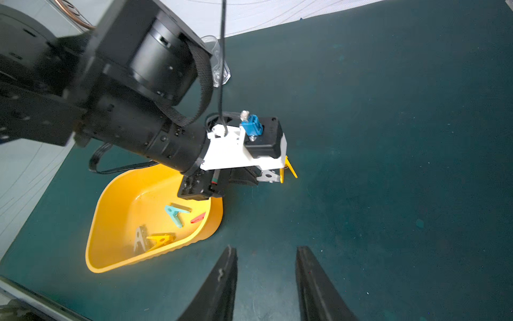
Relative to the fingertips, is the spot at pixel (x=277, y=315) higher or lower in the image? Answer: The spot at pixel (x=277, y=315) is lower in the image.
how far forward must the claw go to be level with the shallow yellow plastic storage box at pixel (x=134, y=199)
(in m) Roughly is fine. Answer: Around 0.26 meters forward.
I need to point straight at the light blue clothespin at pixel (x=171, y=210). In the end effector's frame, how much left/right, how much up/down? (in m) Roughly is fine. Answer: In the gripper's frame, pointing the fingers straight at the light blue clothespin at pixel (x=171, y=210) calls for a shift of 0.18 meters to the left and 0.16 meters down.
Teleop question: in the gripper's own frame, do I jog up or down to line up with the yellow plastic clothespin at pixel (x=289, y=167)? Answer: To aim directly at the yellow plastic clothespin at pixel (x=289, y=167), the end effector must shift, in its own frame, down.
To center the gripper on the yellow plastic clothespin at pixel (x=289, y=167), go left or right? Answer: Pretty sure it's right.
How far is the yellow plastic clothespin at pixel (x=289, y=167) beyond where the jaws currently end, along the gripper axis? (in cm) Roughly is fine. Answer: It's 23 centimeters.
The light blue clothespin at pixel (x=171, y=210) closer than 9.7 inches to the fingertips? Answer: no
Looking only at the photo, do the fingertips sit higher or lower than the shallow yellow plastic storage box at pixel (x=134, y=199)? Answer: In the photo, the fingertips appear lower than the shallow yellow plastic storage box at pixel (x=134, y=199).
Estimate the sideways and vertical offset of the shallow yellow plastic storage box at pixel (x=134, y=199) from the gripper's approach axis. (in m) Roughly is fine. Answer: Move the gripper 0.29 meters to the left and 0.17 meters down.
